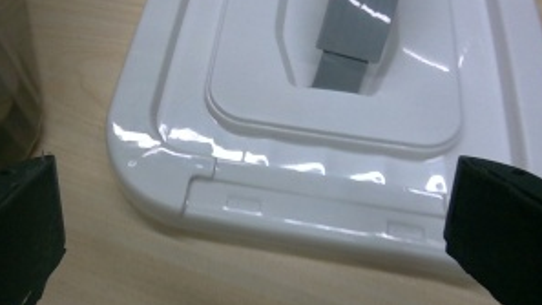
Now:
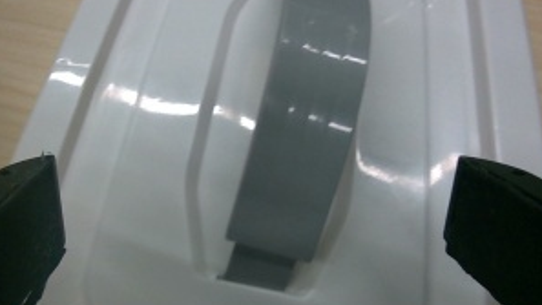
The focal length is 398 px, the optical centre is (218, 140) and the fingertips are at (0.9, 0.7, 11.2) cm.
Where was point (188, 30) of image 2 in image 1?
out of view
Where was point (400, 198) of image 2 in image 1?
[435, 36]
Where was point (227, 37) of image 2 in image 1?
out of view
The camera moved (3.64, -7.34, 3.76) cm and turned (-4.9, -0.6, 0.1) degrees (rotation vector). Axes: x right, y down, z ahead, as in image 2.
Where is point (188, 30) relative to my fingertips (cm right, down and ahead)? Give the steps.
In image 1: out of view, so can't triangulate
Depth by eye: about 15.8 cm
Right of the camera = (x - centre x) * depth / focal length = (188 - 218) * 15.8 / 398 = -1.2 cm
Down from the camera = (y - centre y) * depth / focal length = (30 - 140) * 15.8 / 398 = -4.4 cm
Offset = (right, down, depth) - fingertips = (-1.2, -4.4, 15.8) - (0.9, 0.7, 11.2) = (-2.1, -5.1, 4.6) cm
If I closed now, would that point be between the fingertips? no
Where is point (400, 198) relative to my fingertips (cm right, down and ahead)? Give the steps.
In image 1: (435, 36)
Lens distortion: small
Corrected for the turn = (435, 36) rotated by (4.9, 0.6, -0.1) degrees = (446, -2)
Disparity in y = -2 - 198 = -200 px
Pixels from centre = -2 - 140 = -142 px
Depth = (focal length * move down - pixels from centre * move ahead) / disparity = (398 * (-7.34) - (-142) * 3.76) / (-200) = (-2921.32 - (-533.92)) / (-200) = -2387.4 / (-200) = 11.9 cm
Right of the camera = (x - centre x) * depth / focal length = (400 - 218) * 11.9 / 398 = 5.4 cm
Down from the camera = (y - centre y) * depth / focal length = (198 - 140) * 11.9 / 398 = 1.7 cm
Offset = (right, down, depth) - fingertips = (5.4, 1.7, 11.9) - (0.9, 0.7, 11.2) = (4.5, 1.0, 0.7) cm
If I closed now, would that point be between the fingertips? maybe
